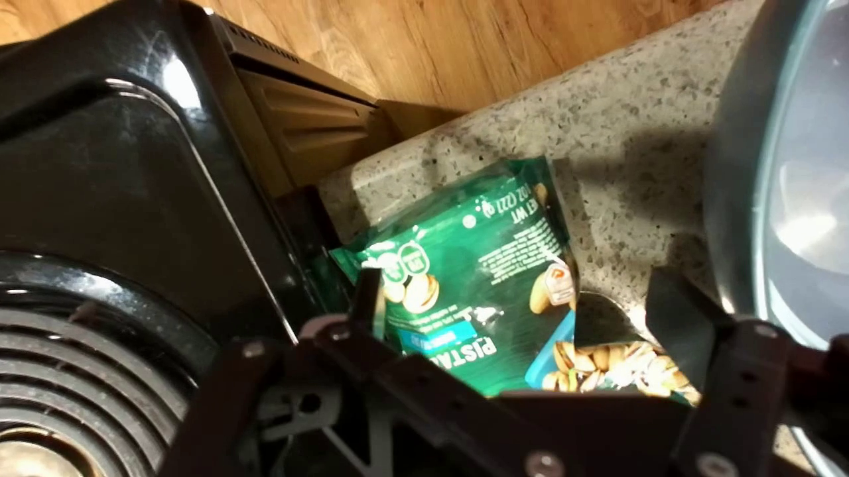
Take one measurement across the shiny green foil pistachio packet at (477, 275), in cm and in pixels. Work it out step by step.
Actual size ≈ 9.3 cm
Endpoints: (431, 194), (529, 365)
Size in the image = sqrt((529 - 431)^2 + (365 - 194)^2) = 197 px
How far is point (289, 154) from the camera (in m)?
0.253
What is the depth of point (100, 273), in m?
0.213
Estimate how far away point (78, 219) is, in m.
0.208
